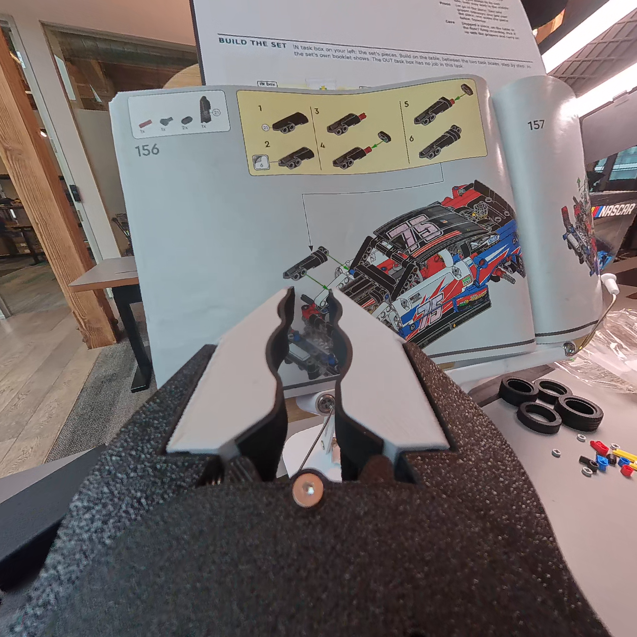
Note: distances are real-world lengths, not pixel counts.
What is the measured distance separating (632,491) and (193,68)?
51.5 centimetres

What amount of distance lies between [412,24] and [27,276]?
578.8 cm

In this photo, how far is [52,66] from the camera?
92.03 inches

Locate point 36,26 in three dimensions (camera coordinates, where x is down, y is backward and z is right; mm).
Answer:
(-2425, -2221, -2342)

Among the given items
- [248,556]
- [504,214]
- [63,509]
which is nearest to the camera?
[248,556]

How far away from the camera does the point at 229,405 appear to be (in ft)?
0.239

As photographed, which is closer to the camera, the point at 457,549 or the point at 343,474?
the point at 457,549

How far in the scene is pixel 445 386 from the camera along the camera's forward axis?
0.260ft

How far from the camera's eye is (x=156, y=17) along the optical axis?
8.029ft

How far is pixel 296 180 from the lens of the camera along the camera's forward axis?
0.546ft

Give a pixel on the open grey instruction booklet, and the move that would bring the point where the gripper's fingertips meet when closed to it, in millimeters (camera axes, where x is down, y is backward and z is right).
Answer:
(220, 241), offset (-31, -4, -57)

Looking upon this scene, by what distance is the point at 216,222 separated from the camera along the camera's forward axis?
157 millimetres

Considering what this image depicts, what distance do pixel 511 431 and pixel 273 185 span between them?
1.273 feet

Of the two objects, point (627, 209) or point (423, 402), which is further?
point (627, 209)

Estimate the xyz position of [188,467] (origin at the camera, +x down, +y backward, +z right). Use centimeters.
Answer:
(3.3, -5.9, -2.9)

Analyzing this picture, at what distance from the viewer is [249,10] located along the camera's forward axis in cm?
17.9

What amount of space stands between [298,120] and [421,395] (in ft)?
0.589

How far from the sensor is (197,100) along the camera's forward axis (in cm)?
15.8
